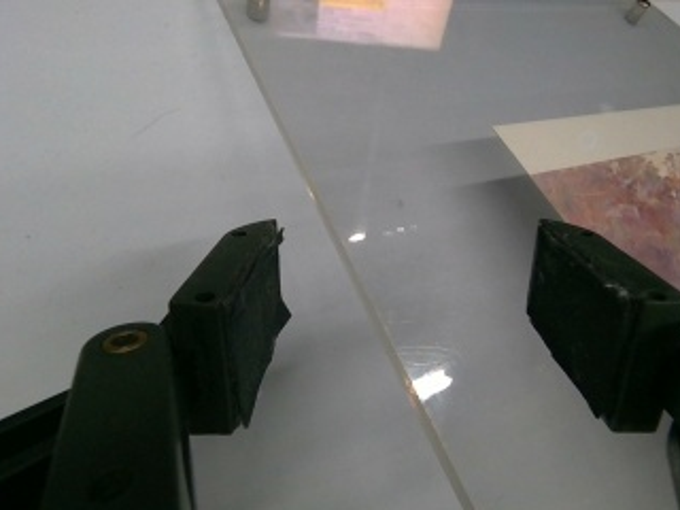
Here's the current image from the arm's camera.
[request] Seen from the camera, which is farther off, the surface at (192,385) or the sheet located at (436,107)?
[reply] The sheet located at (436,107).
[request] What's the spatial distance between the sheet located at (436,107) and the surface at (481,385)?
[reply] Approx. 10.9 cm.
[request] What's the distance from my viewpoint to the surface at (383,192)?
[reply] Approx. 15.7 cm.
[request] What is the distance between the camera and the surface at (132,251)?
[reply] Approx. 12.6 cm.
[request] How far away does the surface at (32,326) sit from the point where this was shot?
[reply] Approx. 11.2 cm.
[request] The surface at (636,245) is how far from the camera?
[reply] Approx. 12.8 cm.
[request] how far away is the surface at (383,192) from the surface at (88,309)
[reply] Approx. 9.2 cm.
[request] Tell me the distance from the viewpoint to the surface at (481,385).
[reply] Approx. 13.5 cm.
